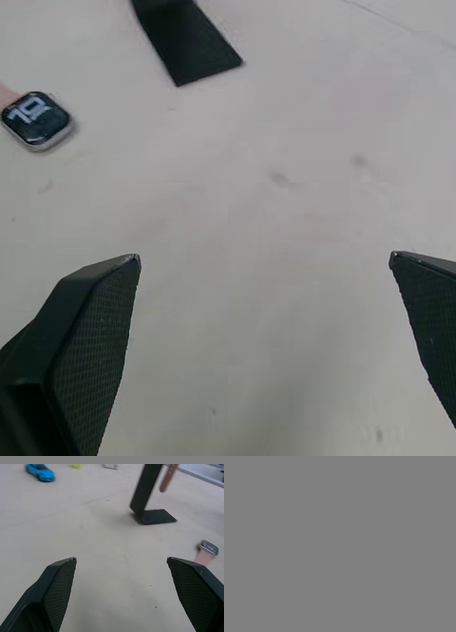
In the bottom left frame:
Report the depth value at the spot at pixel 188,564. [cm] Roughly is fine.
Answer: 8
Is the spot at pixel 60,568 nearer to the camera than the spot at pixel 167,518, or the other way round?
Answer: spot at pixel 60,568
Is the spot at pixel 192,571 at less than 3.7 centimetres from the camera?
Answer: Nope.
